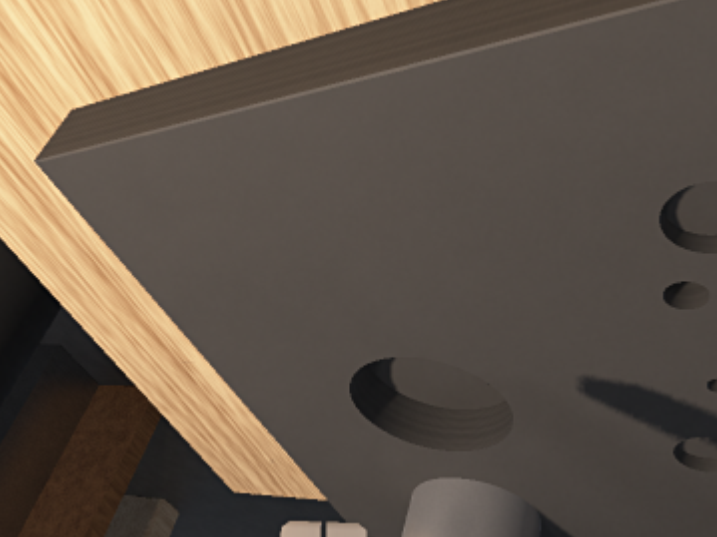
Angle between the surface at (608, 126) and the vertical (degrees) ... 90
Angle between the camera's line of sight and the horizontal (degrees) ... 39
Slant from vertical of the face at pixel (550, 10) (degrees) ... 0
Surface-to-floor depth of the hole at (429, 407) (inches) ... 0.6
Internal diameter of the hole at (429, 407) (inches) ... 1.8
